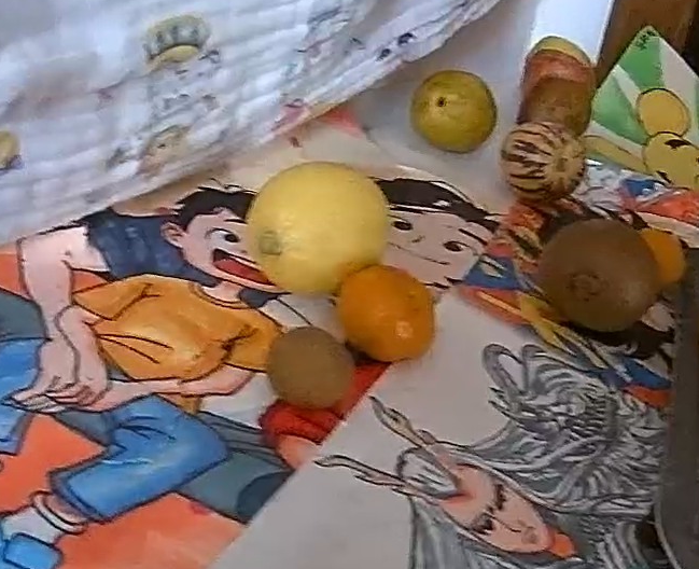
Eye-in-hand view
Seen from the camera, the point at x=267, y=474 lies at a depth of 239 mm.
distance from the point at x=419, y=153 to the point at x=262, y=161 is roughly 135 mm
The distance from the camera to the point at x=124, y=487 is 217 mm.
